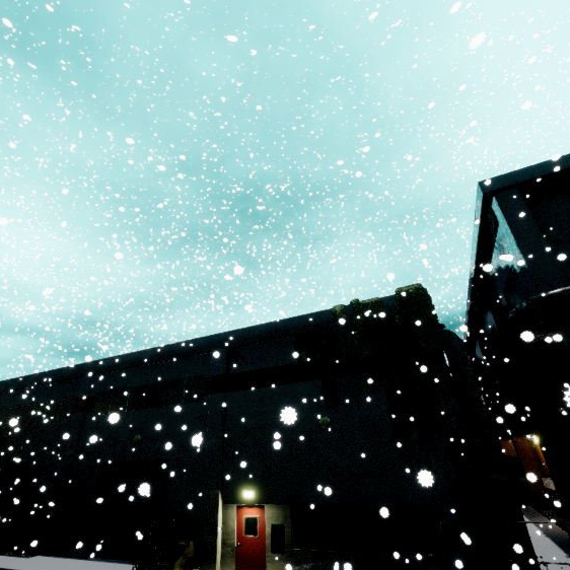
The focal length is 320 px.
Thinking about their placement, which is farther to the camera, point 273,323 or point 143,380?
point 143,380

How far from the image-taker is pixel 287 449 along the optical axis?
1501 centimetres

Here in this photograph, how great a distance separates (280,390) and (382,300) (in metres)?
6.79

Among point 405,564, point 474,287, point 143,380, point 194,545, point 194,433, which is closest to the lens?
point 405,564

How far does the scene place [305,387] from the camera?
15.9m

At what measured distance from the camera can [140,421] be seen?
19212 mm

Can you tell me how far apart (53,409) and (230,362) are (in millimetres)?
15080

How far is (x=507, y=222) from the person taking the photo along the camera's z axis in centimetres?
1504

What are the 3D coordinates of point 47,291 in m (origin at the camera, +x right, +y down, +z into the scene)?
(-5.99, 0.19, 8.06)

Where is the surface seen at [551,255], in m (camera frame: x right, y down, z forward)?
(11.10, -1.22, 13.72)

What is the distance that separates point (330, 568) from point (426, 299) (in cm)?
1153

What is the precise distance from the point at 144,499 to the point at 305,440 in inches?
389

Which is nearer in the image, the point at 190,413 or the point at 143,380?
the point at 190,413

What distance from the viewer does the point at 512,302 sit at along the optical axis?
1970 centimetres

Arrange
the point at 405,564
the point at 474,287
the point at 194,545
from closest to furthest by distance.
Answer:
the point at 405,564 < the point at 194,545 < the point at 474,287

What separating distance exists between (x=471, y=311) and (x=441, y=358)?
18.4 metres

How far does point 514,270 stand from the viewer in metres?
17.8

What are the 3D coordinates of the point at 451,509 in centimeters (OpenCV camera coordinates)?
(547, 742, 1077)

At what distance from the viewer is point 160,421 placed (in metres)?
18.6

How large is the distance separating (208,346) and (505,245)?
691 inches

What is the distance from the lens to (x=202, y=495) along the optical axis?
621 inches

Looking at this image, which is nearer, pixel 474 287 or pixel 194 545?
pixel 194 545

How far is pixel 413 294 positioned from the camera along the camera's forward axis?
1524 cm
